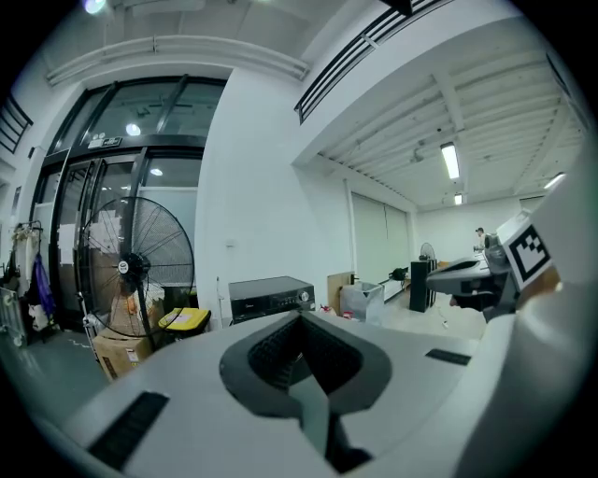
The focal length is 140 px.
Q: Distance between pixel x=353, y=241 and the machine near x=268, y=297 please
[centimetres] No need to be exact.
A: 194 centimetres
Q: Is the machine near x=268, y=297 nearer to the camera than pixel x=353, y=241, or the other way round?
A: The machine near x=268, y=297
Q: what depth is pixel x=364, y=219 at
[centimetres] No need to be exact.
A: 285 centimetres
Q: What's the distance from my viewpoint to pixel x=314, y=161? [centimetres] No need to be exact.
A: 199 centimetres
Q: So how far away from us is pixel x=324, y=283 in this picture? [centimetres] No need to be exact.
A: 203 centimetres
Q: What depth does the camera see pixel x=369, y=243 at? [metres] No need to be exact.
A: 2.89 metres
